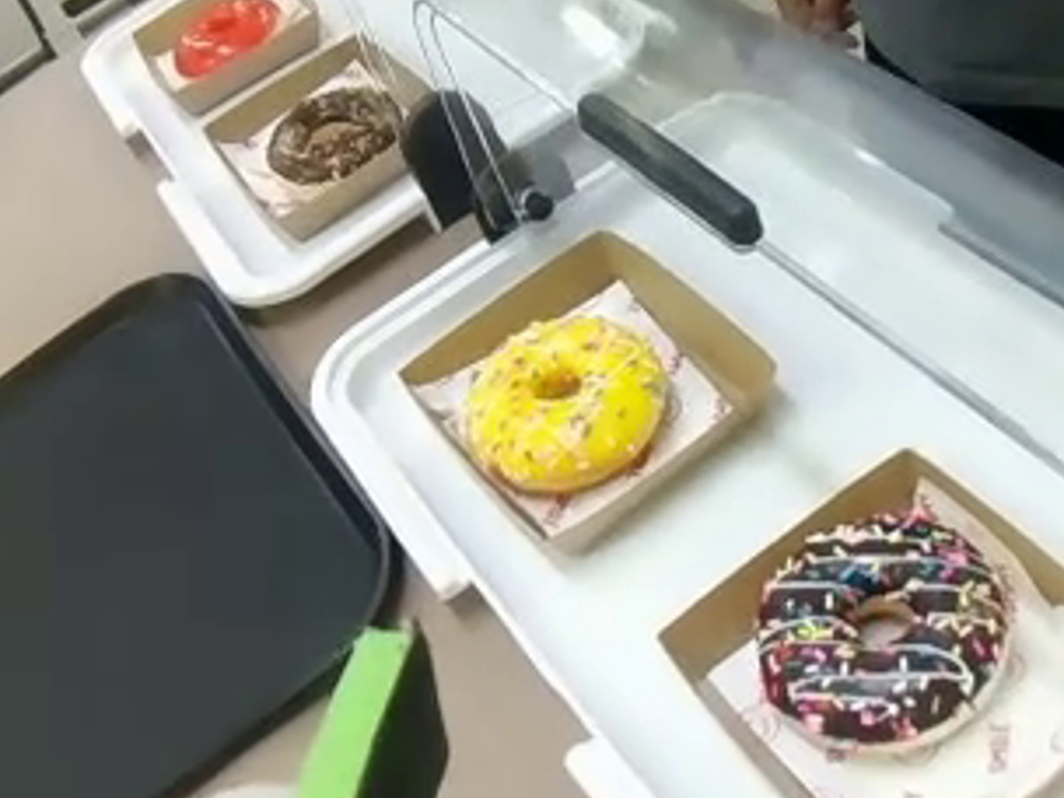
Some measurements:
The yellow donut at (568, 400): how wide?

9.4cm

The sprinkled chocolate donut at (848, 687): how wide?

9.1cm

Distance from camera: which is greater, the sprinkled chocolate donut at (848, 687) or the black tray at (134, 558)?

The black tray

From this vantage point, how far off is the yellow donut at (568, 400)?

54.4cm

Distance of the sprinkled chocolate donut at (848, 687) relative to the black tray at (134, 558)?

38.6cm

